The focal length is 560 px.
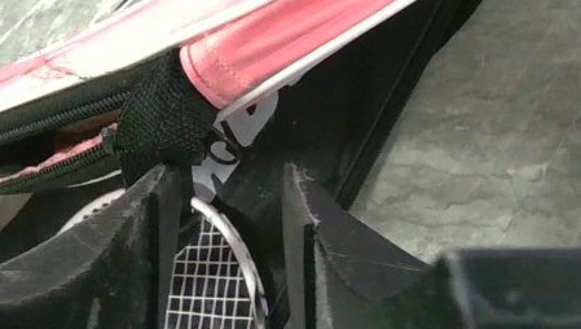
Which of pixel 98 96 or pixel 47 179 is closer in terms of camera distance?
pixel 98 96

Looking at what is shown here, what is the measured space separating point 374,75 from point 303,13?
0.558 ft

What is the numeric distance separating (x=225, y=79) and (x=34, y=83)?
7.1 centimetres

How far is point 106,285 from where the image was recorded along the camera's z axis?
7.7 centimetres

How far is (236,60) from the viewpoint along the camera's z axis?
5.93 inches

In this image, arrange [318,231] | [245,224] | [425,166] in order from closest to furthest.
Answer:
[318,231]
[425,166]
[245,224]

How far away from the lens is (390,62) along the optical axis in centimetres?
30.8

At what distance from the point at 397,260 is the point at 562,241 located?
0.198 meters

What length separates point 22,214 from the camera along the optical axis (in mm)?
416

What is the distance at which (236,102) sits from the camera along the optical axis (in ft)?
0.524

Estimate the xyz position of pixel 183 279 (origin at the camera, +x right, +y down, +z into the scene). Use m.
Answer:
(-0.063, 0.066, 0.329)

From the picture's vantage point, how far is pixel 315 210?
108 millimetres

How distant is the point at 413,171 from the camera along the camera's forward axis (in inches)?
11.61

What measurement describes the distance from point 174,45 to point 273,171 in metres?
0.176

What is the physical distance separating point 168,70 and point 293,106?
180 millimetres

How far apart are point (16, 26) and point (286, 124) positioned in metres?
0.345

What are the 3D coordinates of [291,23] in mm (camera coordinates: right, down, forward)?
(0, -37, 147)

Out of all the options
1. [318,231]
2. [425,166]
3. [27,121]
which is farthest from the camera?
[425,166]

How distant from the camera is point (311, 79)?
0.329 m

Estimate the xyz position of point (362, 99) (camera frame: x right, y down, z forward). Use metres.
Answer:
(0.039, -0.036, 0.310)

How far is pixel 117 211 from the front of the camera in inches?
4.16

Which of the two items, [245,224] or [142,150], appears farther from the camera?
[245,224]

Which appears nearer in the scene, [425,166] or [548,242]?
[548,242]
